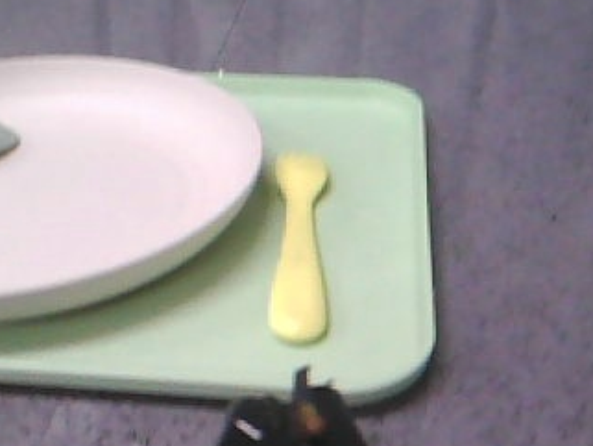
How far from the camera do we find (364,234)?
404 mm

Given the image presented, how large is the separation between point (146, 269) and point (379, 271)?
0.099 m

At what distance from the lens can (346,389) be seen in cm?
30.3

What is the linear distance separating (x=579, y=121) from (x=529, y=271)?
0.156m

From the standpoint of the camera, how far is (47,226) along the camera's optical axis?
1.336 feet

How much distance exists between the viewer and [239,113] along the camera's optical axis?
444mm

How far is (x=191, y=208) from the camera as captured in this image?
0.422 metres

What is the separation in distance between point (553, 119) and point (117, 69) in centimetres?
24.2

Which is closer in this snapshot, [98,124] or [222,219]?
[222,219]

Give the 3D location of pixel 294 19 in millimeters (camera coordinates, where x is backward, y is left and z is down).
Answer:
(-650, 1, -145)

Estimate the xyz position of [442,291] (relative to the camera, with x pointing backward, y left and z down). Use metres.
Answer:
(-0.371, -0.059, 0.028)

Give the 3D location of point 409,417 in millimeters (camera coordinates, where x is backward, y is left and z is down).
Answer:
(-309, -38, 65)

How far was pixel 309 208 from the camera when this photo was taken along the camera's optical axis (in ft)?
1.366

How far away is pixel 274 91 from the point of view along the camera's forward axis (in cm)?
53.0

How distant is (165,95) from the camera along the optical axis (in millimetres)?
484

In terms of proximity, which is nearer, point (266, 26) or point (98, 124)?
point (98, 124)

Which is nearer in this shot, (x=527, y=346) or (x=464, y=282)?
(x=527, y=346)

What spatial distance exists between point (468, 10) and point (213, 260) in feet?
1.194

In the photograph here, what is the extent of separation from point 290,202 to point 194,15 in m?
0.286

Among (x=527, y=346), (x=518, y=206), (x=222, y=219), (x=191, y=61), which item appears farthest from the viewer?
(x=191, y=61)

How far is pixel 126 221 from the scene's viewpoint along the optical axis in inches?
16.24

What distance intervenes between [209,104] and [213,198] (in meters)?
0.065

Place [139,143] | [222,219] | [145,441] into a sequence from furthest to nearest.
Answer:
[139,143] → [222,219] → [145,441]
